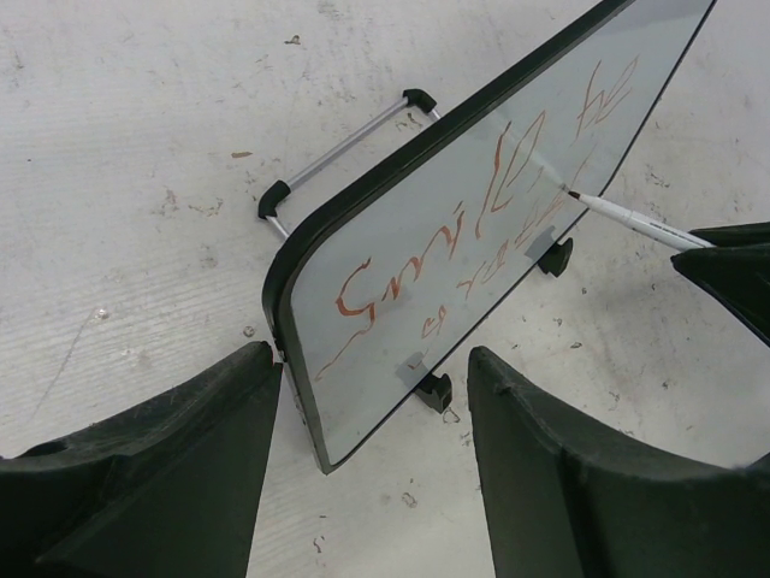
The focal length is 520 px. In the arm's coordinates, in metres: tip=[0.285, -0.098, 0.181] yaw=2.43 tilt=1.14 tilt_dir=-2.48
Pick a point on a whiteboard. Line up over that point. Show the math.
Whiteboard: at (402, 261)
Spot straight below the gripper: (340, 361)
Error right in the image ≈ 0.013 m
Error up in the image ≈ 0.031 m
Image right, in the arm's axes = (cos(yaw), sin(yaw)) = (cos(2.43), sin(2.43)) = (-0.757, 0.653)
Image up, in the arm's axes = (-sin(yaw), cos(yaw)) = (-0.653, -0.757)
Move = error right × image right + error up × image up = 0.013 × (-0.757, 0.653) + 0.031 × (-0.653, -0.757) = (-0.030, -0.015) m
Goal = tip + move = (0.285, -0.098) + (-0.030, -0.015) = (0.255, -0.113) m
Distance to move = √((-0.030)² + (-0.015)²) = 0.034 m
Lined up before the move (within 0.02 m)? 0.034 ≥ 0.02, so no
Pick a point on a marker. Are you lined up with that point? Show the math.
Marker: at (677, 240)
Spot straight below the gripper: (340, 361)
Error right in the image ≈ 0.196 m
Error up in the image ≈ 0.076 m
Image right, in the arm's axes = (cos(yaw), sin(yaw)) = (cos(2.43), sin(2.43)) = (-0.757, 0.653)
Image up, in the arm's axes = (-sin(yaw), cos(yaw)) = (-0.653, -0.757)
Move = error right × image right + error up × image up = 0.196 × (-0.757, 0.653) + 0.076 × (-0.653, -0.757) = (-0.198, 0.070) m
Goal = tip + move = (0.285, -0.098) + (-0.198, 0.070) = (0.087, -0.028) m
Distance to move = √((-0.198)² + 0.070²) = 0.210 m
Lined up (within 0.02 m)? 0.210 ≥ 0.02, so no
